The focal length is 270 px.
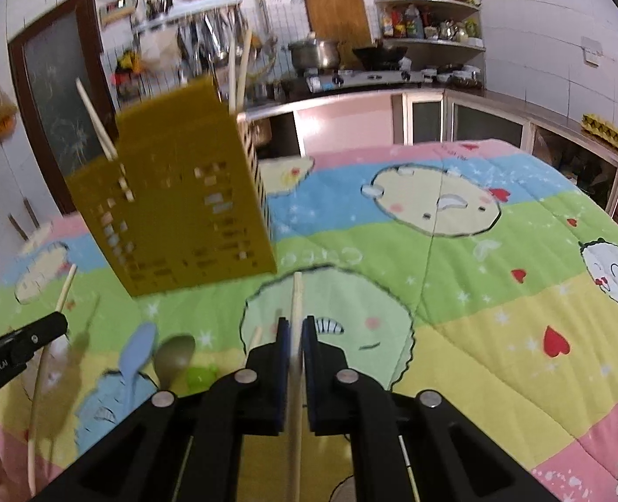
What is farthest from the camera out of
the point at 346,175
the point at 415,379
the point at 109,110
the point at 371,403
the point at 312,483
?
the point at 109,110

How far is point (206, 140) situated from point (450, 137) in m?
1.552

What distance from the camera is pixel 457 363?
0.134 meters

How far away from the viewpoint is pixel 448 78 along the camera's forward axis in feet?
4.335

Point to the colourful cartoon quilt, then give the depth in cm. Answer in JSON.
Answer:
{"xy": [491, 273], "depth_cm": 17.4}

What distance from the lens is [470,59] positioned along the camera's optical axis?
127.1 centimetres

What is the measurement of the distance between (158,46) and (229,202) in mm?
1339

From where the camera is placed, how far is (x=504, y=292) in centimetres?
15.8

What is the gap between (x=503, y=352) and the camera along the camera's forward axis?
5.01 inches

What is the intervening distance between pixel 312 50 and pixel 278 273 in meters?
1.230

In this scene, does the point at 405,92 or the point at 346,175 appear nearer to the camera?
the point at 346,175

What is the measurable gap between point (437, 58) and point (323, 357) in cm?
223.8

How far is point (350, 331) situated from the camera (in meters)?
0.166

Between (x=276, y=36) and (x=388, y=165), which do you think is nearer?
(x=388, y=165)

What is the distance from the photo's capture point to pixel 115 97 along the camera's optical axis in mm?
1007

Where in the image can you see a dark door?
[57, 93]

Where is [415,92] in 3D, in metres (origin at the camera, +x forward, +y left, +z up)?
(1.118, -0.547, 0.797)

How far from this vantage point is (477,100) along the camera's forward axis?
1004 mm

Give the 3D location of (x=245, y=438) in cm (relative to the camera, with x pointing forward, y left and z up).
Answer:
(11.8, 3.3, -10.2)
